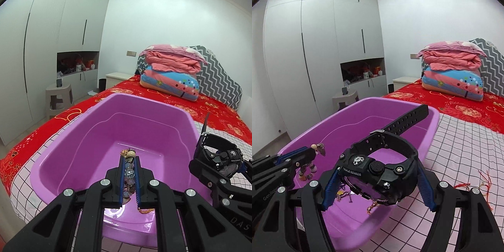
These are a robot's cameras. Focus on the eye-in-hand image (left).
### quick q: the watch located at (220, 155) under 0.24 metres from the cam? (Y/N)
Y

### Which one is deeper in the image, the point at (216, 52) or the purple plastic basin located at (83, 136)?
The point at (216, 52)

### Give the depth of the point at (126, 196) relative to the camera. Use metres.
0.10 metres

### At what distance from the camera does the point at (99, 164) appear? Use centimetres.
35 centimetres

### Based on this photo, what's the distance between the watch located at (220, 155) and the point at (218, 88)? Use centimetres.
194 centimetres

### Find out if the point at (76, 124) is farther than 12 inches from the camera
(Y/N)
N

